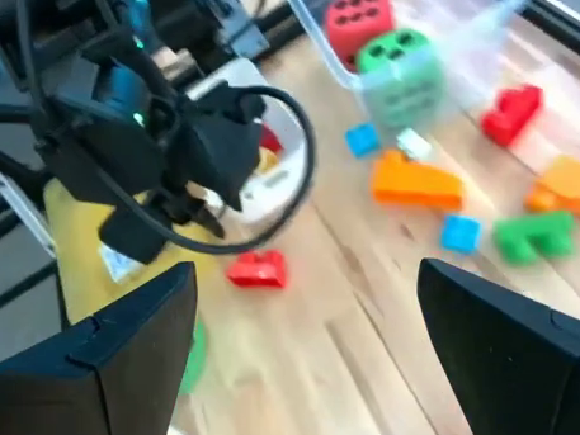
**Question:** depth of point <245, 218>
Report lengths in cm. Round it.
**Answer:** Estimated at 51 cm.

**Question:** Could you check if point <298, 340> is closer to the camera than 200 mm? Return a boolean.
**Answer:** False

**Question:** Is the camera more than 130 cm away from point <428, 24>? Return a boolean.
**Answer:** False

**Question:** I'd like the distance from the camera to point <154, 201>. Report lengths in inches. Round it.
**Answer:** The depth is 13 in.

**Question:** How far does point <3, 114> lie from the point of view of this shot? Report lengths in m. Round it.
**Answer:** The depth is 0.54 m.

